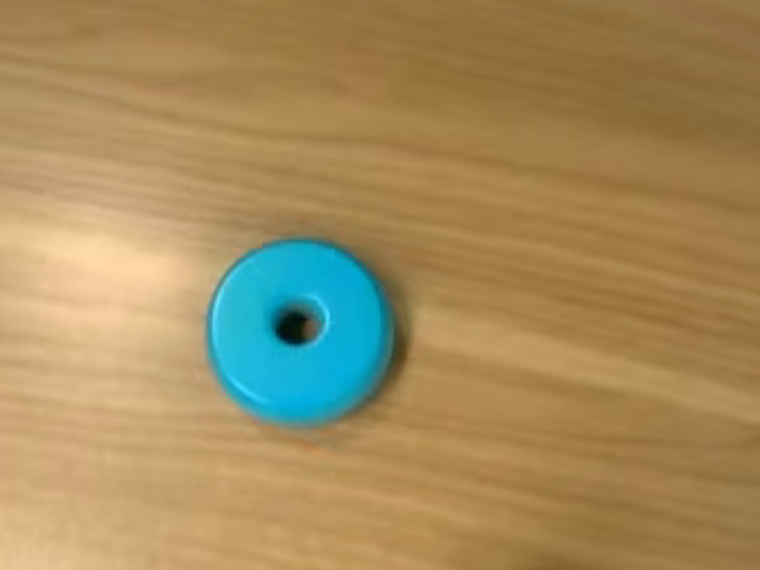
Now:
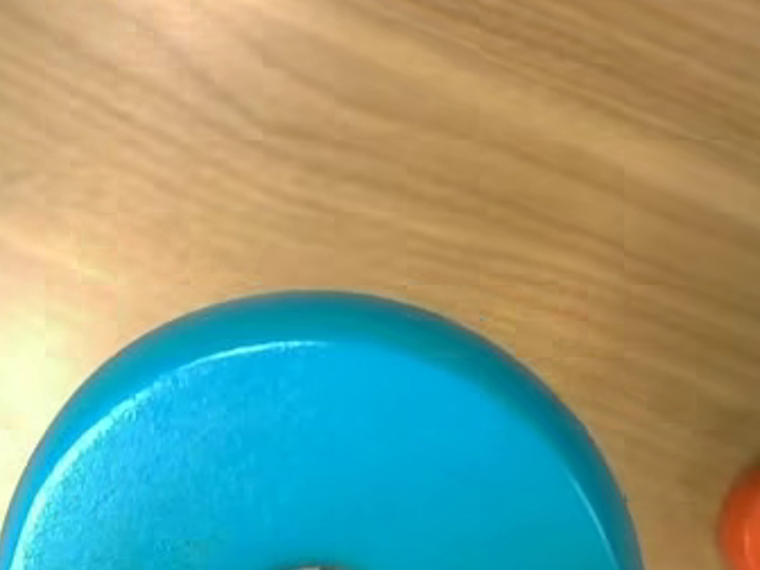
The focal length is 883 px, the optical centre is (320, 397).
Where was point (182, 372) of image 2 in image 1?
moved
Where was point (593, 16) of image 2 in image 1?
[262, 189]
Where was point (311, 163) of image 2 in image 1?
[13, 361]
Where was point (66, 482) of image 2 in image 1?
moved
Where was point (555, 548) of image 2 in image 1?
moved
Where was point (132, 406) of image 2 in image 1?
moved
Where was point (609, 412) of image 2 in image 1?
[342, 558]
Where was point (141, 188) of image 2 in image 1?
out of view
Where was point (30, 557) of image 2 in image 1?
moved
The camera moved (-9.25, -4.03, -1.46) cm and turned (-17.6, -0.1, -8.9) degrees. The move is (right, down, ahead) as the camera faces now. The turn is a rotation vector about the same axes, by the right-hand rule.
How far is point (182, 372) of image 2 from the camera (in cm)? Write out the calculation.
Match in image 1: it moved, so can't triangulate
Depth ≈ 7.1 cm
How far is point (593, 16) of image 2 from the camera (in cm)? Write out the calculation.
Match in image 1: (262, 189)
Lens distortion: small
Without the rotation = (262, 189) rotated by (17.6, 0.1, 8.9) degrees = (316, -137)
Disparity in x = 316 − 593 = -277 px
Pixels from centre = 316 − 320 = -4 px
Depth = (focal length × move right − pixels from centre × move ahead) ÷ disparity = (883 × (-9.25) − (-4) × (-1.46)) ÷ (-277) = (-8167.75 − 5.84) ÷ (-277) = -8173.59 ÷ (-277) = 29.5 cm
